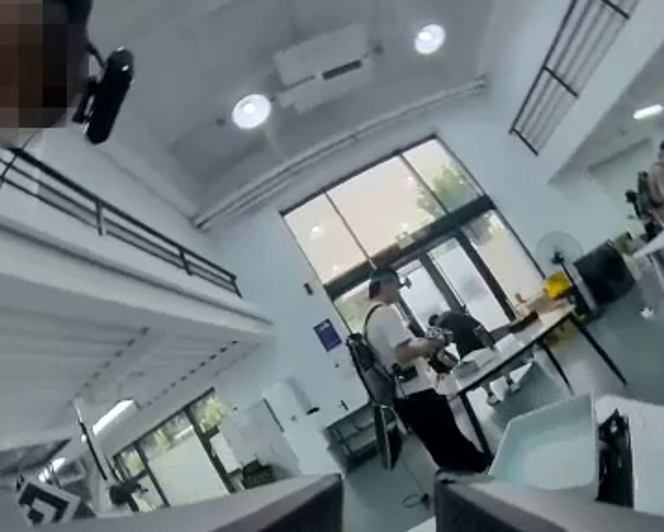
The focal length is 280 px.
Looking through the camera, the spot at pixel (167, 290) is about 9.0 ft away.
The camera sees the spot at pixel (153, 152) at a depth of 12.8 ft.
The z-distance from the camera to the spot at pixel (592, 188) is 12.3 ft.
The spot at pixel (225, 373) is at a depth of 14.2 ft.
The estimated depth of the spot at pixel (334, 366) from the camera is 13.1 ft.
